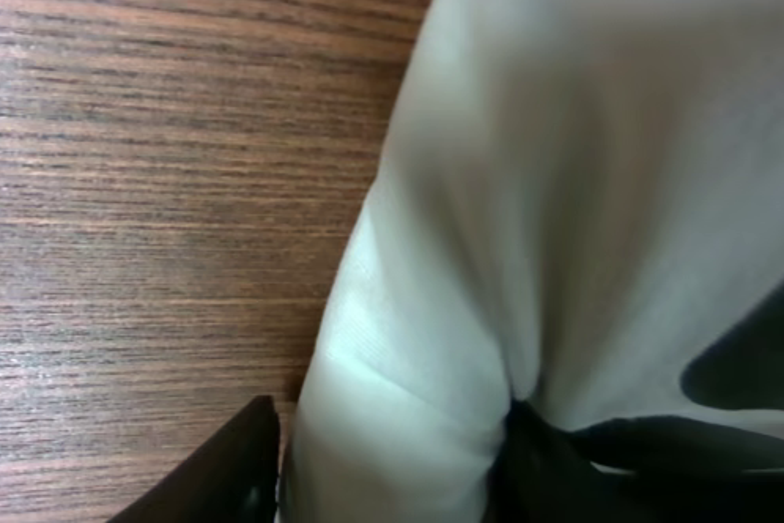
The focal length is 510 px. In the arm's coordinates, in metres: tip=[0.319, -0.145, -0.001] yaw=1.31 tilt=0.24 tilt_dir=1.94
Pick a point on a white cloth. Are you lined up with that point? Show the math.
White cloth: at (638, 142)
Going straight down, the gripper lands at: (385, 421)
Error right in the picture ≈ 0.048 m
Error up in the picture ≈ 0.050 m
Picture right, in the arm's axes = (cos(yaw), sin(yaw)) = (cos(1.31), sin(1.31)) = (0.258, 0.966)
Picture up, in the arm's axes = (-sin(yaw), cos(yaw)) = (-0.966, 0.258)
Move = error right × picture right + error up × picture up = 0.048 × (0.258, 0.966) + 0.050 × (-0.966, 0.258) = (-0.036, 0.059) m
Goal = tip + move = (0.319, -0.145) + (-0.036, 0.059) = (0.283, -0.086) m
Distance to move = √((-0.036)² + 0.059²) = 0.069 m
Lined up (within 0.02 m)? 0.069 ≥ 0.02, so no
